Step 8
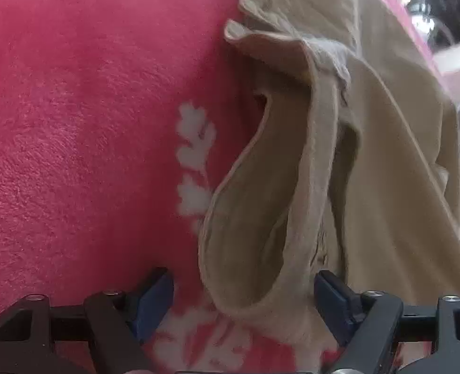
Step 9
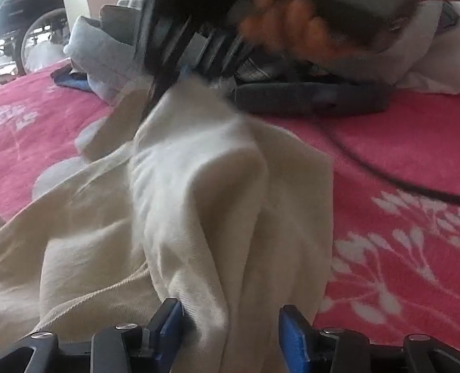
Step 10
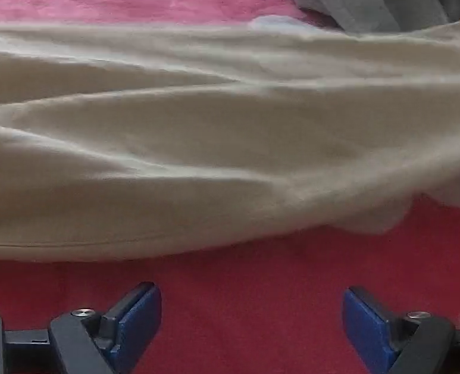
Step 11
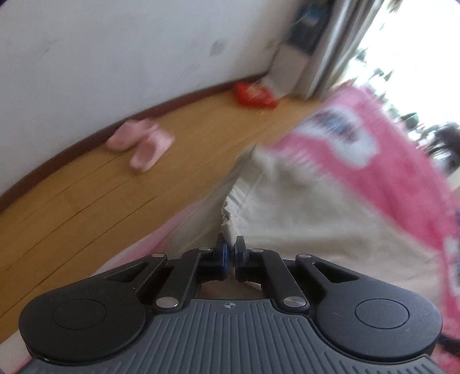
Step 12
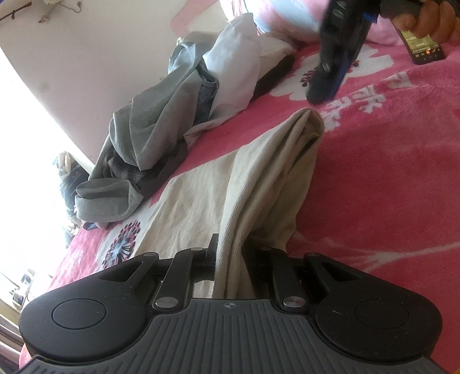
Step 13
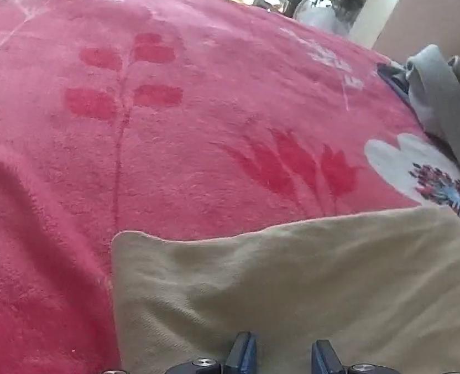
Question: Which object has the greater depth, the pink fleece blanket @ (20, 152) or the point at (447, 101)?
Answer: the point at (447, 101)

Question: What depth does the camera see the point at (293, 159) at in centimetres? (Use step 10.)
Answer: 18 centimeters

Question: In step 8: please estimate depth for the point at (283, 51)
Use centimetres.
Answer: 16 centimeters

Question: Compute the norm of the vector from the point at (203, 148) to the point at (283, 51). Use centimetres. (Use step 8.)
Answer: 6 centimeters

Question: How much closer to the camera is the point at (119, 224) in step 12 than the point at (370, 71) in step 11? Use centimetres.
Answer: 111 centimeters

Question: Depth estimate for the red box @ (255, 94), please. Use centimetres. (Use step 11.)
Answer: 124 centimeters

